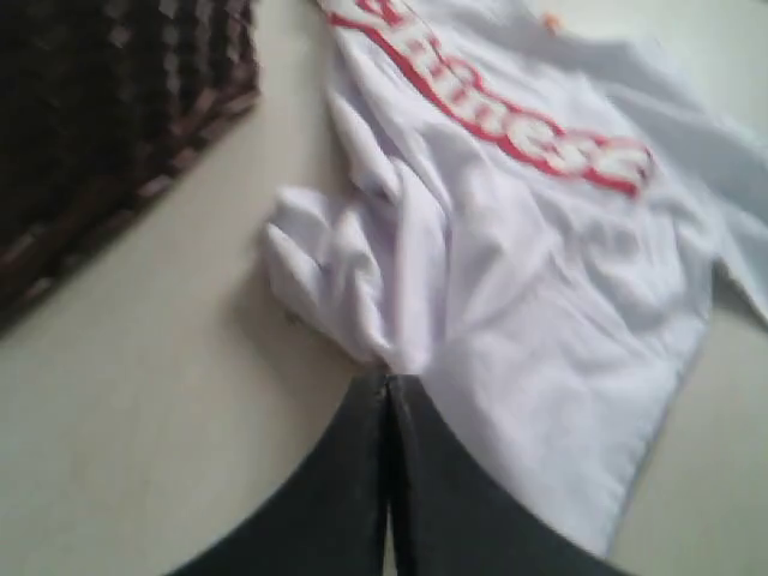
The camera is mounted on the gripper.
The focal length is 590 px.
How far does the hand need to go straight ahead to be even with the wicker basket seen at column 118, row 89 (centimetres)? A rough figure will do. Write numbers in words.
Twenty-one centimetres

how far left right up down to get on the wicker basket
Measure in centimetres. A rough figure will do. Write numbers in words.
Left thirteen centimetres, up five centimetres

